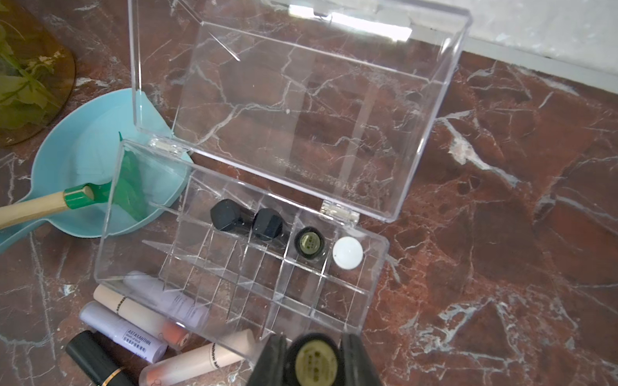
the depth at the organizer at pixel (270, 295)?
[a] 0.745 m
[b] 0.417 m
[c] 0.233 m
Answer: [c]
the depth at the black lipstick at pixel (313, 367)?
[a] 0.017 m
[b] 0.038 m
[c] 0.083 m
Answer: [c]
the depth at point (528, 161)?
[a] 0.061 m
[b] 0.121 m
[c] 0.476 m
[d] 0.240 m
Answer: [d]
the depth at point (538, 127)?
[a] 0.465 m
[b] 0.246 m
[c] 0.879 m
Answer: [b]
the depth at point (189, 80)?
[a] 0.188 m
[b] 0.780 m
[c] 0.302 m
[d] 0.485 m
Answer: [c]
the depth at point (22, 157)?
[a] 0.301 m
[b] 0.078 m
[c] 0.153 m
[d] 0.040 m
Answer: [a]
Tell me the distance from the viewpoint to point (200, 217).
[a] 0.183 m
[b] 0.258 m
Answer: [b]
